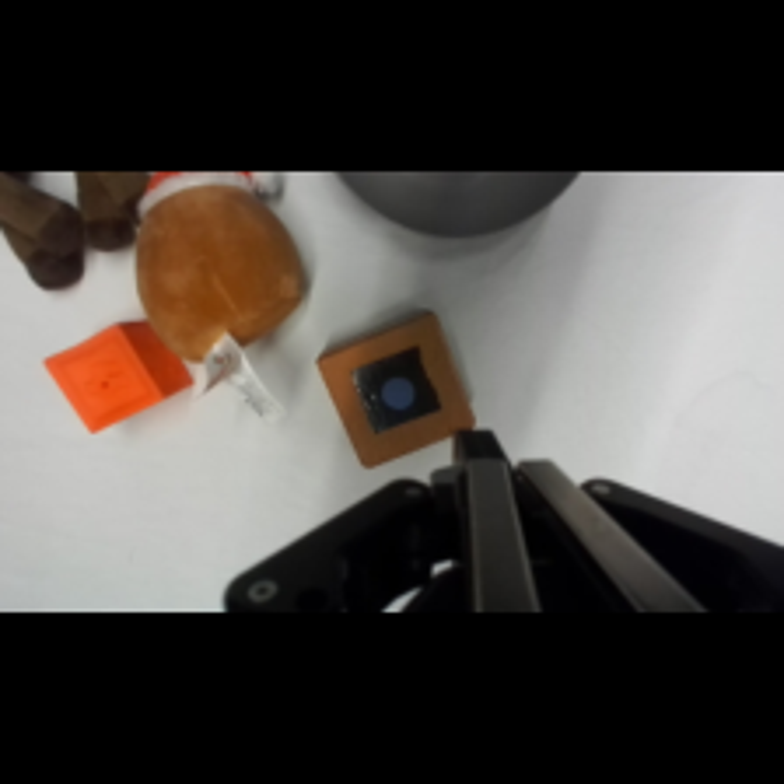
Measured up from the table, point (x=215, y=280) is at 80 millimetres.
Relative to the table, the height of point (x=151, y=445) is 0 millimetres.
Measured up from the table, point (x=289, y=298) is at 50 millimetres.
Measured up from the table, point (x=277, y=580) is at 256 millimetres.
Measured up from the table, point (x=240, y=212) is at 63 millimetres.
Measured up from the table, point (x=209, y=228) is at 74 millimetres.
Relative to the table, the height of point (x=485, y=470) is 226 millimetres.
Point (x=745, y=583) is 261 millimetres above the table.
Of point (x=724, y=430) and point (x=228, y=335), point (x=228, y=335) is higher.
